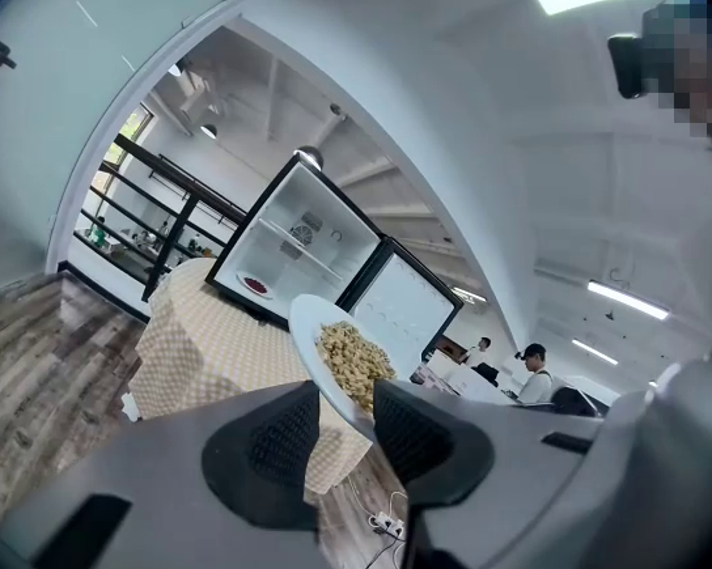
Operator: Please tell me the depth of the spot at pixel (343, 348) as seen from the camera. Measure in cm. Roughly is fine.
Robot: 14 centimetres
Operator: Would you say the spot at pixel (380, 240) sits under 170 centimetres away from the camera? Return a boolean.
Robot: True
Operator: In terms of depth, which comes first from the camera: the spot at pixel (337, 221) or the spot at pixel (460, 233)?
Robot: The spot at pixel (337, 221)
Operator: Along the viewing direction, how far away is the spot at pixel (431, 165)? Measure in cm. Roughly is fine.
Robot: 160 centimetres
Operator: Is the camera more than 1000 centimetres away from the spot at pixel (361, 202)? Return a boolean.
Robot: False
Operator: Say the depth of the spot at pixel (187, 398). Measure in cm. Roughly is fine.
Robot: 29 centimetres
